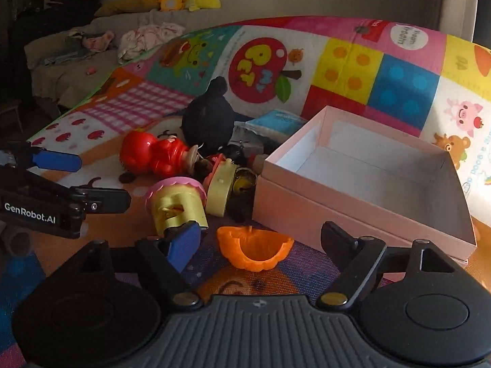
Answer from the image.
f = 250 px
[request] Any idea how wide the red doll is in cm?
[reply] Edge to edge, the red doll spans 4 cm.
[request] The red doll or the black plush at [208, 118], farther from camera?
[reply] Depth comparison of the red doll and the black plush at [208, 118]: the farther is the black plush.
